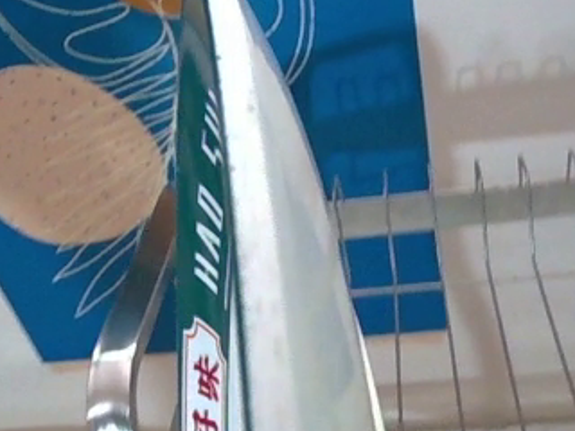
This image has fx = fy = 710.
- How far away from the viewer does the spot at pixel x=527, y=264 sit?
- 61.0 centimetres
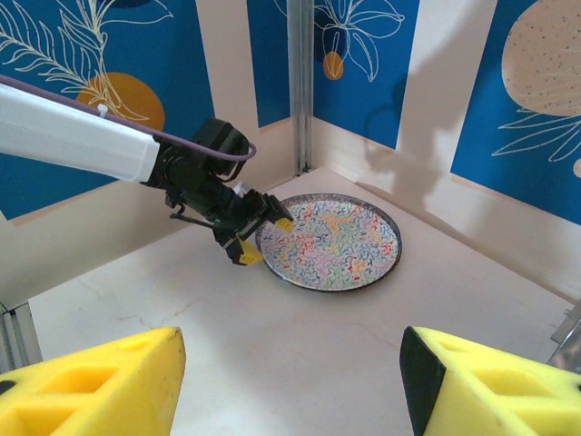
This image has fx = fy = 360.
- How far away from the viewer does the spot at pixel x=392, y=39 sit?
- 64.2 centimetres
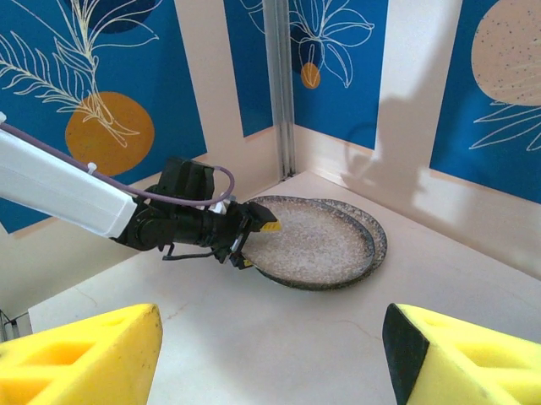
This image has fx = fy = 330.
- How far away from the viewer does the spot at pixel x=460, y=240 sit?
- 64.9 centimetres
